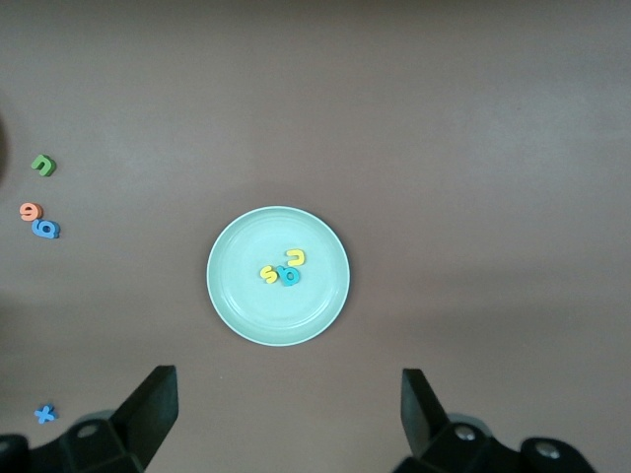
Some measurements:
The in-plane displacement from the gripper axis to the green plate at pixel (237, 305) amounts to 10.3 cm to the left and 8.4 cm down.
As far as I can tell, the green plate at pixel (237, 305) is 55.3 cm from the camera.
